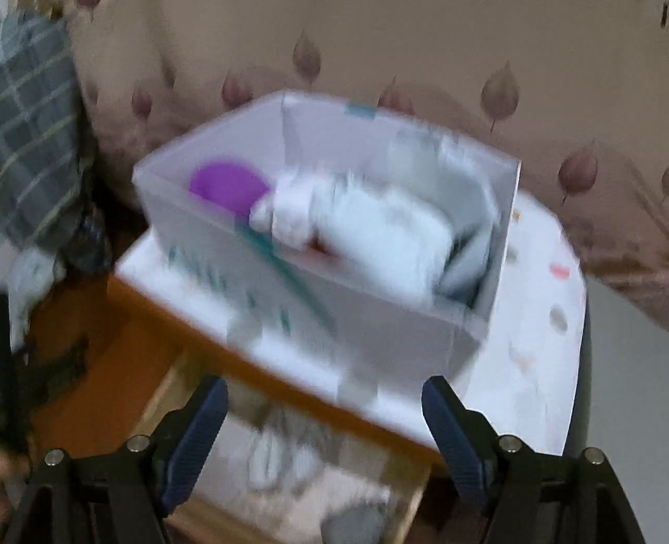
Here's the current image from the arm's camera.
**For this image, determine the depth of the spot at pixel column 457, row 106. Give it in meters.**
0.390 meters.

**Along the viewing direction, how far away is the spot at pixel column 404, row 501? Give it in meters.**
0.314 meters.

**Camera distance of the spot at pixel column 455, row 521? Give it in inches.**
15.6 inches.

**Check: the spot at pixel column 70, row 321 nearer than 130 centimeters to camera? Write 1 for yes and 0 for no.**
1

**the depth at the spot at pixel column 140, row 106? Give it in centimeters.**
57.5 centimeters.

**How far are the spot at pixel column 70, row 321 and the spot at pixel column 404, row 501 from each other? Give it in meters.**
1.064 meters.

